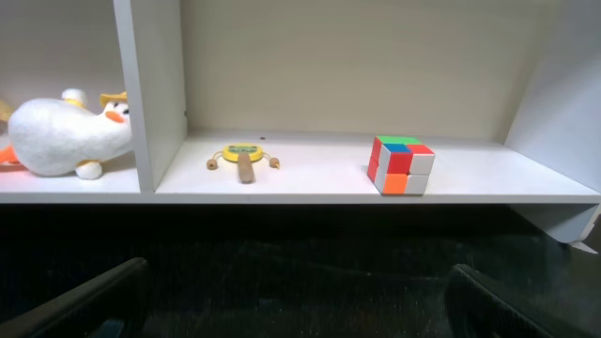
Only counting the approach direction, the multicoloured plastic puzzle cube at (401,161) is forward of the fingertip plane by 205 millimetres.
The arm's lateral step to align the jaws with the multicoloured plastic puzzle cube at (401,161) is 99 millimetres right.
